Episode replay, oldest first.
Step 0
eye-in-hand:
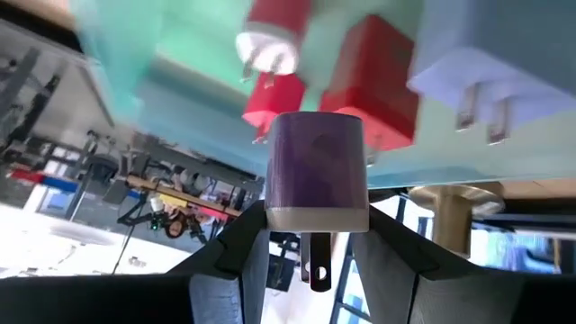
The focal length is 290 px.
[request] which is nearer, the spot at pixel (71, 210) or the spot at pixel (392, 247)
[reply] Pretty sure it's the spot at pixel (392, 247).
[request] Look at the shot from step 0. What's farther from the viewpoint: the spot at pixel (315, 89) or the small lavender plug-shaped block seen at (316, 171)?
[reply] The spot at pixel (315, 89) is further away.
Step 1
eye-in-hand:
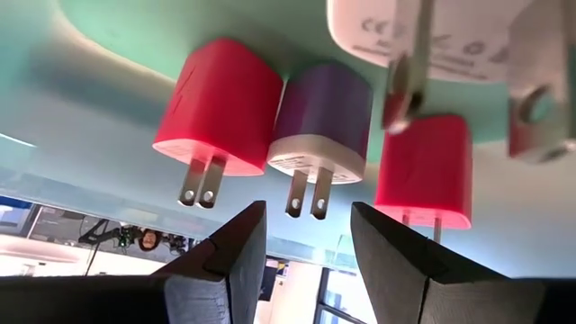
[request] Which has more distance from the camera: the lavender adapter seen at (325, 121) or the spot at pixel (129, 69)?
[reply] The spot at pixel (129, 69) is more distant.
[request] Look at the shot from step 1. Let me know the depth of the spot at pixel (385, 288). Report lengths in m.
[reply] Depth: 0.077 m.
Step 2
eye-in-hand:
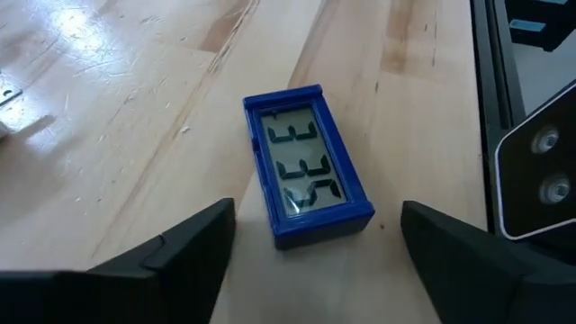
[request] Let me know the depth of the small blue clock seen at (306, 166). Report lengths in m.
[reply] Roughly 0.104 m.
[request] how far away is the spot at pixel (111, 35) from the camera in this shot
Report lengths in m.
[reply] It's 0.166 m away.
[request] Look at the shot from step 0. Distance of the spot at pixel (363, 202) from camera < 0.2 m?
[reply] Yes.
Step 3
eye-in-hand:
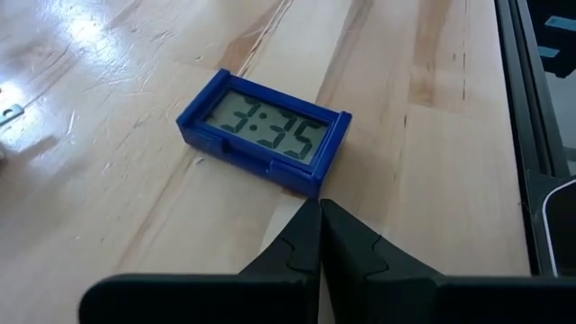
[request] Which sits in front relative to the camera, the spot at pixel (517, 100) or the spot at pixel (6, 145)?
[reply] The spot at pixel (6, 145) sits closer.
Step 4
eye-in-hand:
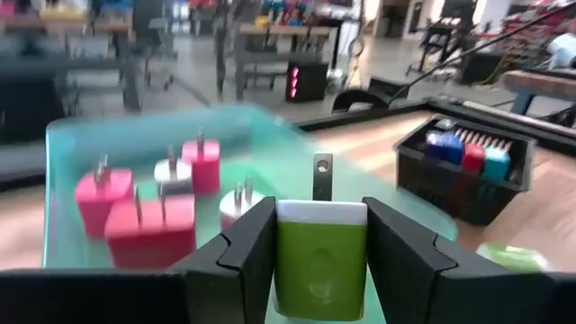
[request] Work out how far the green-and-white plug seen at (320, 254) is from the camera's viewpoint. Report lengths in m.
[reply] Looks like 0.086 m.
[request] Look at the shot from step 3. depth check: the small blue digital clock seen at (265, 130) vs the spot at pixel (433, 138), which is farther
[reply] That would be the spot at pixel (433, 138).
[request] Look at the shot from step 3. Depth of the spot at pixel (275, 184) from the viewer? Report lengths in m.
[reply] Its depth is about 0.107 m.
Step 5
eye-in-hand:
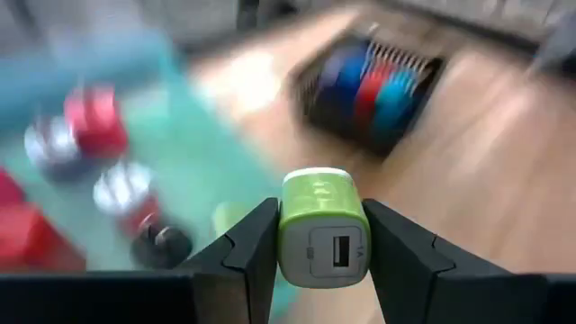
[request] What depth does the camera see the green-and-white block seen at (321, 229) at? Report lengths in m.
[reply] Somewhere near 0.083 m.
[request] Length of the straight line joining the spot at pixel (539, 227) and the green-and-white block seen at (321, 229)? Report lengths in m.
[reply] They're about 0.250 m apart.
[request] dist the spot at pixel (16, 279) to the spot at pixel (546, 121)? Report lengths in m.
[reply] Close to 0.464 m.
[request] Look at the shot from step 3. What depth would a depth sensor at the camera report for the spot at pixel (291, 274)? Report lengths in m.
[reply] Estimated at 0.057 m.
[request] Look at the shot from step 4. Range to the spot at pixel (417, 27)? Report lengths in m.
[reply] It's roughly 4.721 m from the lens.
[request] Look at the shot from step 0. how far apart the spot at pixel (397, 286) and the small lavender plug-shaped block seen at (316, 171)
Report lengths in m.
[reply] It's about 0.037 m.
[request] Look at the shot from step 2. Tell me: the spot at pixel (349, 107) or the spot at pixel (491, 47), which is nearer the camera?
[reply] The spot at pixel (349, 107).
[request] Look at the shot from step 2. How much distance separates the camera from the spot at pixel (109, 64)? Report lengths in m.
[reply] 0.153 m, roughly.
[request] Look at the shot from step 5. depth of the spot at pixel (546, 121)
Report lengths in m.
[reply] Somewhere near 0.344 m.
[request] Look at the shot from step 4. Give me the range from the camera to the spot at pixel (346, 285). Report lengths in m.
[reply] 0.085 m from the camera.
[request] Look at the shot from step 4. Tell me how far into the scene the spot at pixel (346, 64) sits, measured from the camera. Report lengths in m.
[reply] About 4.055 m.
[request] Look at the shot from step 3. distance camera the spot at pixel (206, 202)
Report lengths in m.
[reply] Roughly 0.103 m.
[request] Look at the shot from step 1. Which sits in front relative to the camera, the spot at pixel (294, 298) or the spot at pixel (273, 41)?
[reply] The nearer one is the spot at pixel (273, 41).
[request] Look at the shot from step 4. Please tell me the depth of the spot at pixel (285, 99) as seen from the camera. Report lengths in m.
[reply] That's 3.550 m.
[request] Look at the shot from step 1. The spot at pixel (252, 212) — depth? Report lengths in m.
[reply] The depth is 0.091 m.
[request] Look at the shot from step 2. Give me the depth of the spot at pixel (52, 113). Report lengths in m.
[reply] The depth is 0.134 m.
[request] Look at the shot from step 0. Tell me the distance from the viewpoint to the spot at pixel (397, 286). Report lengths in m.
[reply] Approximately 0.067 m.
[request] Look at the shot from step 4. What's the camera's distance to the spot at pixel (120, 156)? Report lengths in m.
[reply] It's 0.283 m away.
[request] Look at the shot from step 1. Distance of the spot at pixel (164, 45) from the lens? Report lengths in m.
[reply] Roughly 0.107 m from the viewpoint.
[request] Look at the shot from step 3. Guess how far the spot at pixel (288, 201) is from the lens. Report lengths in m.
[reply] The spot at pixel (288, 201) sits about 0.104 m away.
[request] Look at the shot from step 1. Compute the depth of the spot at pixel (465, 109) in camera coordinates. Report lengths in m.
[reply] 0.107 m.
